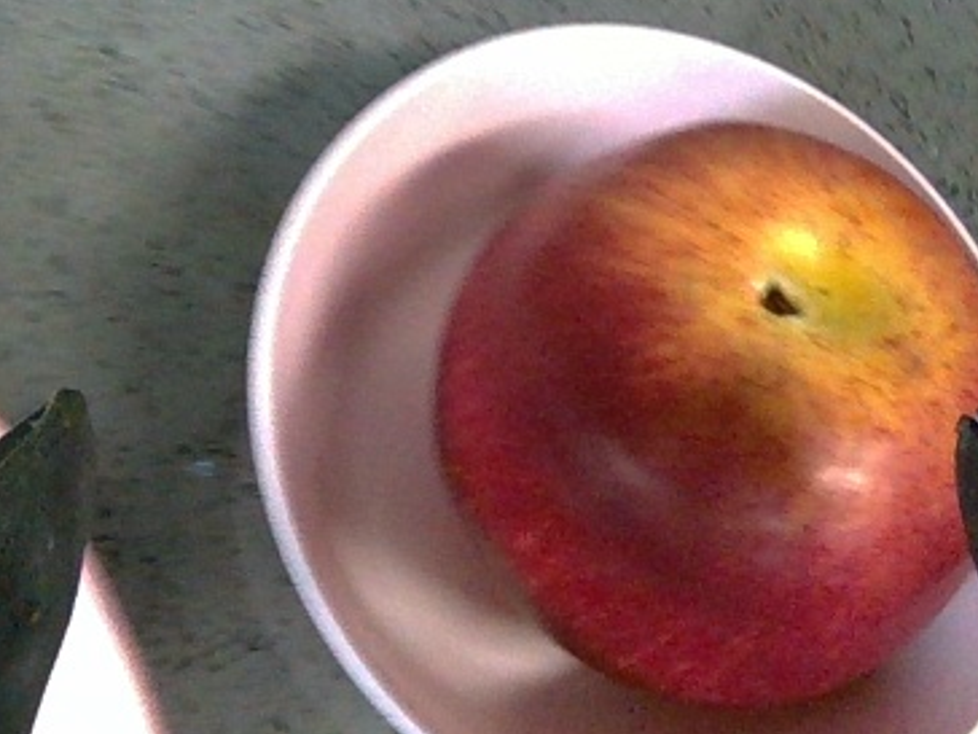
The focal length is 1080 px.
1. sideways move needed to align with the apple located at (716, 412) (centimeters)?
right 2.6
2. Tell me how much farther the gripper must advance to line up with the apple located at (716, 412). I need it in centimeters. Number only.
1.8
